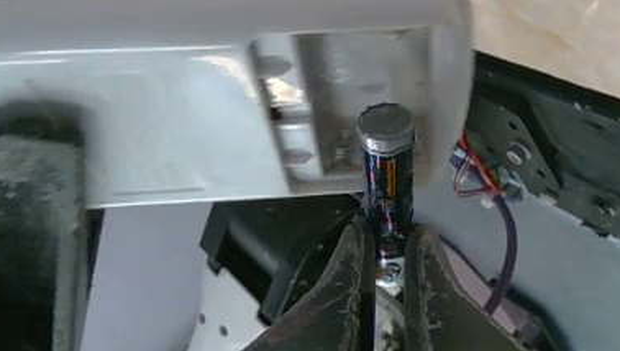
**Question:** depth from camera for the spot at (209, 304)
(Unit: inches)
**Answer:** 16.7 in

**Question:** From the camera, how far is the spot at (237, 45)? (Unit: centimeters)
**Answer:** 10.7 cm

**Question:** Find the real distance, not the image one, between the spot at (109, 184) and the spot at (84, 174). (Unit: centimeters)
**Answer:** 0.9 cm

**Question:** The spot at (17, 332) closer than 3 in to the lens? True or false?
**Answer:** False

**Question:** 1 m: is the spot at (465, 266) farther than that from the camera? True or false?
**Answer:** False

